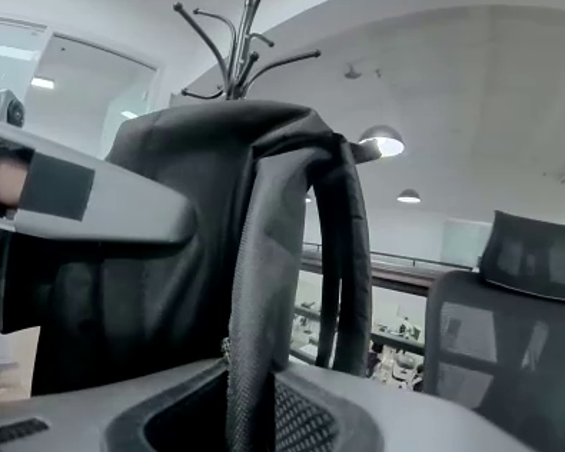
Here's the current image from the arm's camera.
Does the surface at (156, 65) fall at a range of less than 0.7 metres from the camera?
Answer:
nope
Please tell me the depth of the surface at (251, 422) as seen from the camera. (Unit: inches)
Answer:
approximately 2.9 inches
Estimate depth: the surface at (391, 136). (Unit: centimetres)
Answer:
approximately 210.7 centimetres
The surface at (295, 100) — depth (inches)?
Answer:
approximately 129.3 inches
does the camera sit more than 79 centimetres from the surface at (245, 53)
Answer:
nope
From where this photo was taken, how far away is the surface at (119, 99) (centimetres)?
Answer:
approximately 175.1 centimetres
